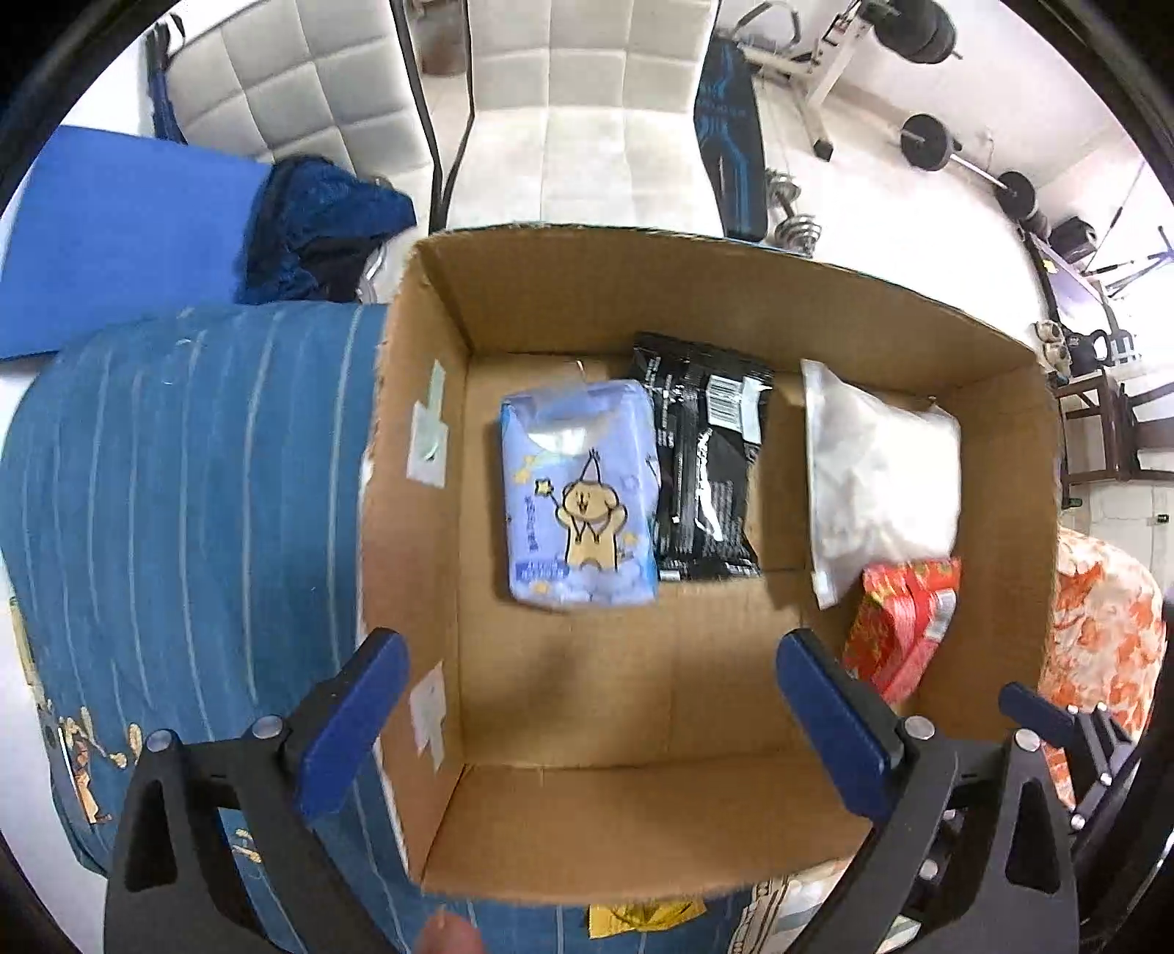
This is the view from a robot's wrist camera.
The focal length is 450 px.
is the blue tissue pack over 4 in wide
Return a boolean.
false
Compare the depth of the cardboard box and the blue tissue pack; which is closer to the camera?
blue tissue pack
